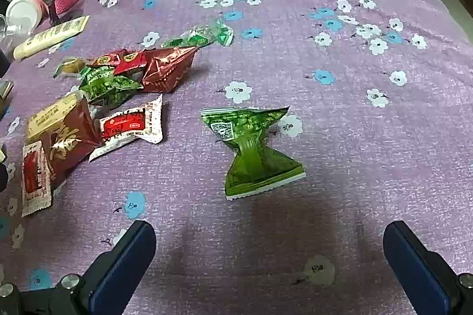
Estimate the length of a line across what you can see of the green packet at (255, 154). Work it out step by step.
True size ≈ 5.3 cm
Endpoints: (243, 108), (265, 190)
Size in pixels = sqrt((265 - 243)^2 + (190 - 108)^2) = 85 px
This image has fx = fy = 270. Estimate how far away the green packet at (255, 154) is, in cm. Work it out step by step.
Depth = focal length * true size / size in pixels = 270 * 5.3 / 85 = 16.8 cm
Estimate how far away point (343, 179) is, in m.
0.172
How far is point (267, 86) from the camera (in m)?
0.223
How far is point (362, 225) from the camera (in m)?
0.153
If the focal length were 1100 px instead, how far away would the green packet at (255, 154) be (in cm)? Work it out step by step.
Depth = focal length * true size / size in pixels = 1100 * 5.3 / 85 = 68.6 cm
